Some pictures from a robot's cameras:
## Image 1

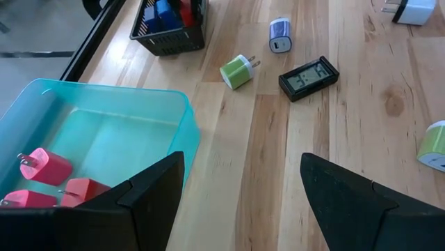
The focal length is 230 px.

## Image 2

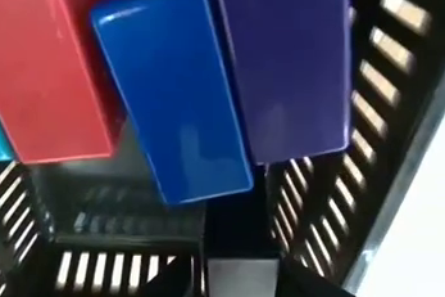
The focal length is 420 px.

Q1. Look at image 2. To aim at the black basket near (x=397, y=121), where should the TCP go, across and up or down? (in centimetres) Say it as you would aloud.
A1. three centimetres to the right and four centimetres up

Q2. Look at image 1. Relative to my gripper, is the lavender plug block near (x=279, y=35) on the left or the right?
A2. right

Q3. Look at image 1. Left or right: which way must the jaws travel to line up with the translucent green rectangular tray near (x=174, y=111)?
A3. left

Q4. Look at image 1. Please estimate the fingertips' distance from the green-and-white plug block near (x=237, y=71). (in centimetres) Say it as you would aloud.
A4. twenty centimetres

